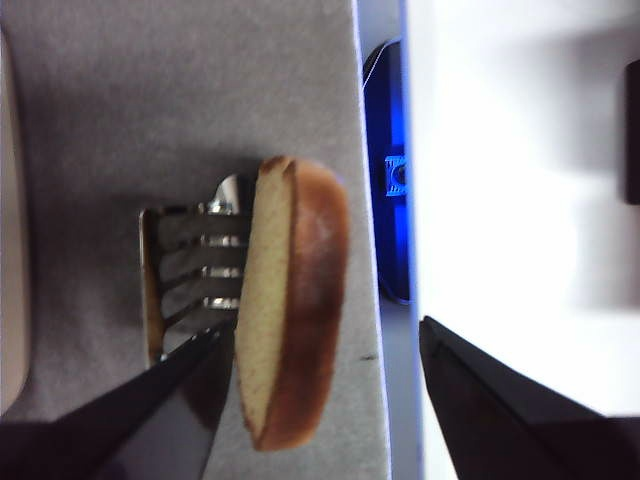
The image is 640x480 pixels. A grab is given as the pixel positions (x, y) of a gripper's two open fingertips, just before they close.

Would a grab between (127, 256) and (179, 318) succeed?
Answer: No

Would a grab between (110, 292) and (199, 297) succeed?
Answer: Yes

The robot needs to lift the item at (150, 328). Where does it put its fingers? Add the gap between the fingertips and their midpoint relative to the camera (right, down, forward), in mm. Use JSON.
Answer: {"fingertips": [[130, 288], [178, 288]], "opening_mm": 28, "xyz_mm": [-103, 28, 271]}

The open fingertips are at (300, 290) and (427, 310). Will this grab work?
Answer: No

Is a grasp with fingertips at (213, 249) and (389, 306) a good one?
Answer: Yes

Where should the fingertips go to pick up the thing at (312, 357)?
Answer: [[231, 286], [366, 311]]

